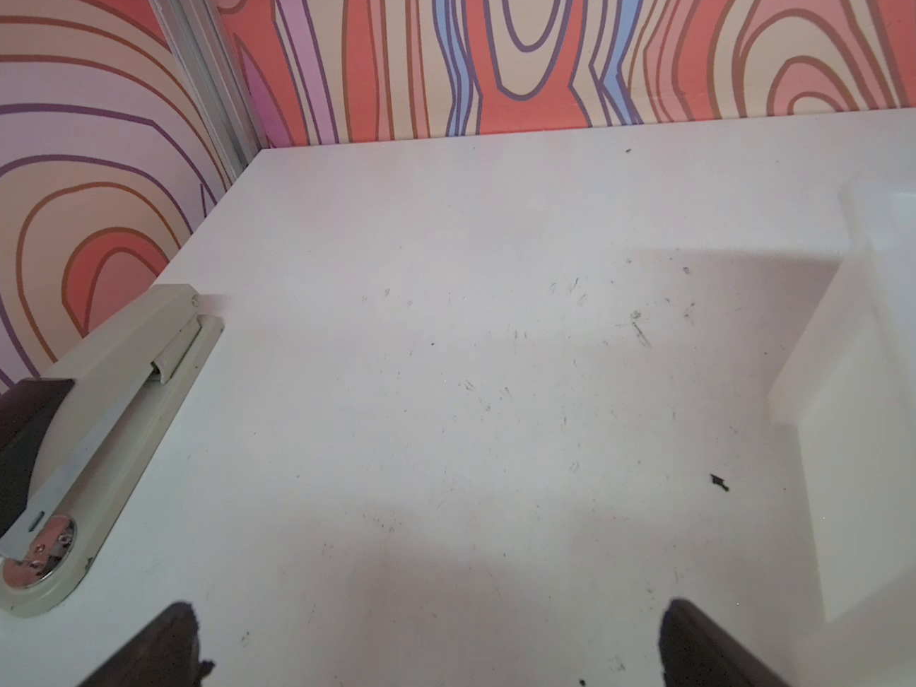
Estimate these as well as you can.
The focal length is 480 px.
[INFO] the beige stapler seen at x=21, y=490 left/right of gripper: left
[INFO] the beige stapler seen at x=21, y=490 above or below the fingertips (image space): above
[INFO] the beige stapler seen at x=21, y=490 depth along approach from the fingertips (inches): 3.0
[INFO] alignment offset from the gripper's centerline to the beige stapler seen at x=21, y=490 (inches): left by 5.9, down by 1.2
